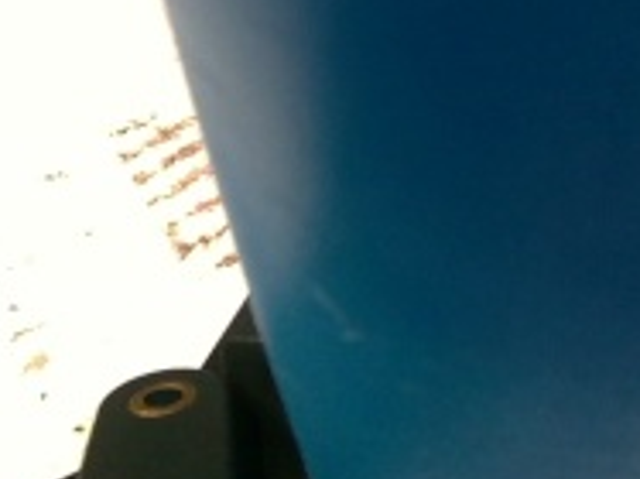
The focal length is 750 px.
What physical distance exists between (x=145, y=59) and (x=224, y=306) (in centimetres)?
11.1

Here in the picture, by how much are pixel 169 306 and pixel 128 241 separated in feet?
0.087

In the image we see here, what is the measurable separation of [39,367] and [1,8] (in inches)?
6.47

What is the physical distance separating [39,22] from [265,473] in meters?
0.243

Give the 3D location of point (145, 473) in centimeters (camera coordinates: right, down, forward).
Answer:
(-1.5, 2.1, 7.0)

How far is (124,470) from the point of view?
71 millimetres

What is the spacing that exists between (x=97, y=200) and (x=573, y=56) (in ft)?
0.659

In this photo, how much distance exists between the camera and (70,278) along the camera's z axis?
0.204 metres

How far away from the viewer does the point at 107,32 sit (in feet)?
0.909

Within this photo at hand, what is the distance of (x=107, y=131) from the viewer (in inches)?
9.47

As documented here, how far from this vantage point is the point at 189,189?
0.219 metres

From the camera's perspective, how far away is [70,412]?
0.585 ft

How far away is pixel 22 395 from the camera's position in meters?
0.184

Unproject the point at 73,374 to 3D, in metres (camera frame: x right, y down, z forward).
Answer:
(-0.055, 0.031, 0.185)

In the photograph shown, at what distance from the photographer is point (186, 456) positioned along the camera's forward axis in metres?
0.072

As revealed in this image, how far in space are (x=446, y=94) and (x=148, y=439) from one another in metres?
0.051

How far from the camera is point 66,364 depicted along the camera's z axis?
187 millimetres

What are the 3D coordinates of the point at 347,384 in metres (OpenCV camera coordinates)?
(0.002, 0.011, 0.059)
